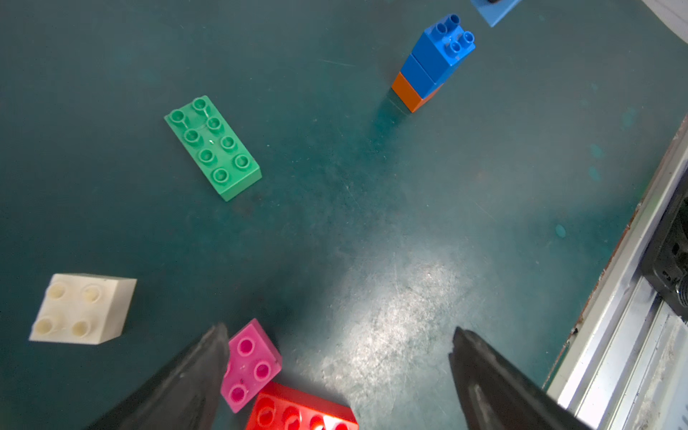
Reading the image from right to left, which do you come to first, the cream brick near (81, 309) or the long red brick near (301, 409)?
the long red brick
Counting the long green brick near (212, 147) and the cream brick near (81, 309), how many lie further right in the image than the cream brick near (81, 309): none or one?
one
